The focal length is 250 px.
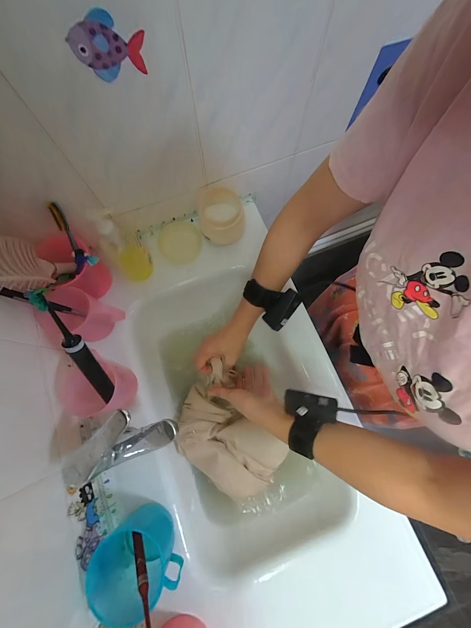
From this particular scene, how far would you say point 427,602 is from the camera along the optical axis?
0.395 metres

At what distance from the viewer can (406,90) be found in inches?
7.01

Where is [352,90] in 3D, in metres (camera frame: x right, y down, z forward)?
(0.203, -0.389, 0.435)

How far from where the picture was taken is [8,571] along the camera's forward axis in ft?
0.865

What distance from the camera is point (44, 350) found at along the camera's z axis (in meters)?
0.428

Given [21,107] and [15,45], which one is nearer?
[15,45]

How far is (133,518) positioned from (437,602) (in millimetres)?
498

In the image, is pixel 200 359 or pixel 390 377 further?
pixel 200 359

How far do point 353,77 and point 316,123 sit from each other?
0.255 ft

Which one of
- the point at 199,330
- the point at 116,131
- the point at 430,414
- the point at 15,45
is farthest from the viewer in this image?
the point at 199,330

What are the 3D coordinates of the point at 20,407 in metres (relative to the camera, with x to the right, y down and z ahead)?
(-0.301, 0.131, 0.349)

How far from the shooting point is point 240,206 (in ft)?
1.808

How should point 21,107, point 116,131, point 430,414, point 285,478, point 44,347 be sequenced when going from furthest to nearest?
point 285,478
point 44,347
point 116,131
point 21,107
point 430,414

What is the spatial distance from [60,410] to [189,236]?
16.10 inches

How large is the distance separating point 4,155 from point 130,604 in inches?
24.68

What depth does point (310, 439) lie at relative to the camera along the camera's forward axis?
0.338 m

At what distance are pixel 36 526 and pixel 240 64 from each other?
2.007 feet

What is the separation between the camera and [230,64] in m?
0.290

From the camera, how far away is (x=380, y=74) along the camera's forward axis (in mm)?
436

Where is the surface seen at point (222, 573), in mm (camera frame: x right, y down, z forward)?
(-22, 420, 404)

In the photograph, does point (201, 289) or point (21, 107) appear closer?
point (21, 107)

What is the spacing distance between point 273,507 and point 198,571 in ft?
0.525

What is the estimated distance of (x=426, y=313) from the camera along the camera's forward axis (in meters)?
0.219
